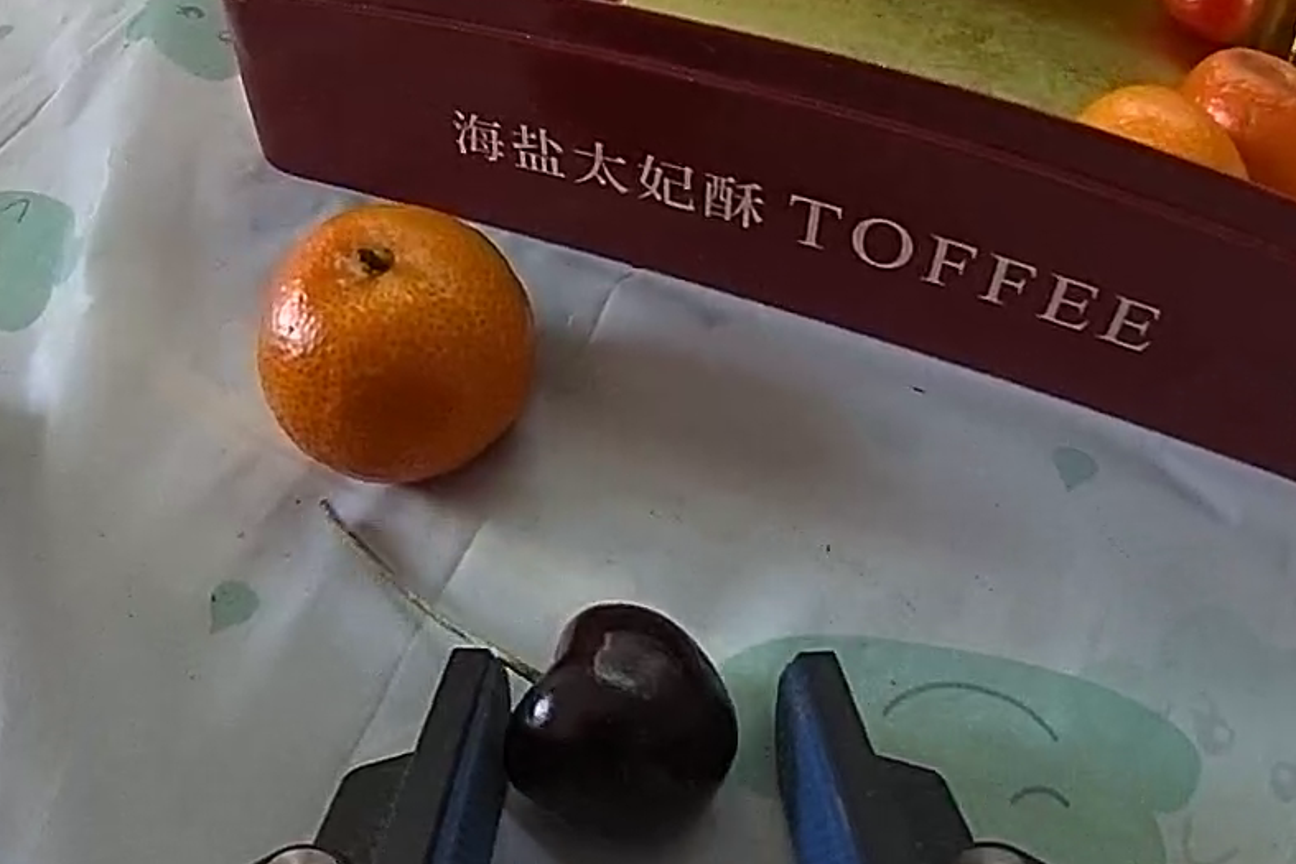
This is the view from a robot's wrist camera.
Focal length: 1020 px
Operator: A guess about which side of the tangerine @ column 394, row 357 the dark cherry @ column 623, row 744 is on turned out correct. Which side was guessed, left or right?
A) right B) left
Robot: A)
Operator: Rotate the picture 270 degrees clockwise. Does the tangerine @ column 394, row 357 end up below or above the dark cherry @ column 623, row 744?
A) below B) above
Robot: A)
